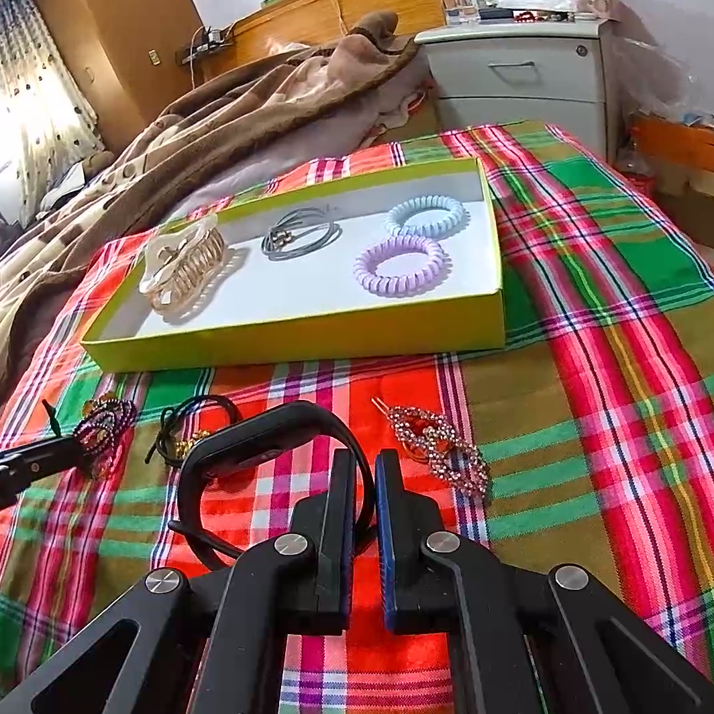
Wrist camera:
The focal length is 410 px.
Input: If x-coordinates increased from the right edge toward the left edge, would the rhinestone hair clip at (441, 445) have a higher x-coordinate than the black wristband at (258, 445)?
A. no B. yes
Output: A
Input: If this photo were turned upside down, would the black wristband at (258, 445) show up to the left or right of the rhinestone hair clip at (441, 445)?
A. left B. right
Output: B
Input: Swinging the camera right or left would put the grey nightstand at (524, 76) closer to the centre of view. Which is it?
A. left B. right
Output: B
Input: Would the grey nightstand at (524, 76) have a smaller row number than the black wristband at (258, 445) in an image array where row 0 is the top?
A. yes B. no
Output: A
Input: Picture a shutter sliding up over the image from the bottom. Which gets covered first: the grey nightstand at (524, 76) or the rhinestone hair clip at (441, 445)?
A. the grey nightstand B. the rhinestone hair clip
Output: B
